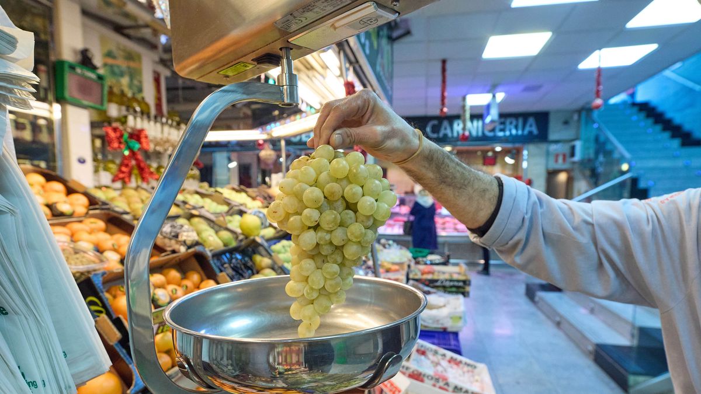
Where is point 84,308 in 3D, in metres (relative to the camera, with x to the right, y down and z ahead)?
(-0.54, 0.23, 0.73)

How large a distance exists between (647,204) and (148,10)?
12.2 ft

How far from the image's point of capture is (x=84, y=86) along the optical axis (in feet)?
10.7

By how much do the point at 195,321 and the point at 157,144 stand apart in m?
4.27

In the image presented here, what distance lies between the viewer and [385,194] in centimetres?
66

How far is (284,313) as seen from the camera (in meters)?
0.77

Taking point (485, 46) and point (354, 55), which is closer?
point (354, 55)

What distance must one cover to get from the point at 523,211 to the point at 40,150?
146 inches

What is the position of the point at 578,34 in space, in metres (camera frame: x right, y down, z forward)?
(3.01, -2.14, 4.72)

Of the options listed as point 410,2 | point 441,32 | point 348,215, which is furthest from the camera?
point 441,32

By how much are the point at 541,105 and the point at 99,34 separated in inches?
344

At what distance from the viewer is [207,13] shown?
58 cm

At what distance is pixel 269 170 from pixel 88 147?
2.17 m

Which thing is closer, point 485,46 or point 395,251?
point 395,251

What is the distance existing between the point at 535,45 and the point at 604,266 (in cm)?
478

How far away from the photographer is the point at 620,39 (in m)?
4.95

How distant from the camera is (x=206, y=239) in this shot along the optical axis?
2215mm

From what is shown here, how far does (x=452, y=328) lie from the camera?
2.59 meters

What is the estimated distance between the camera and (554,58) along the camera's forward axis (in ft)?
18.1

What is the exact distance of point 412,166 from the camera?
42.4 inches

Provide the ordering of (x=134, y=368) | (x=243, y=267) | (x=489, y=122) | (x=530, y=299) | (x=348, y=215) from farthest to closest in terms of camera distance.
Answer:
(x=489, y=122) > (x=530, y=299) > (x=243, y=267) > (x=134, y=368) > (x=348, y=215)

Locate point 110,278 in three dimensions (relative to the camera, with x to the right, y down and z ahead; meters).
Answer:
(-1.01, 0.34, 1.50)

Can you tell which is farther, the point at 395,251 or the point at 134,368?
the point at 395,251
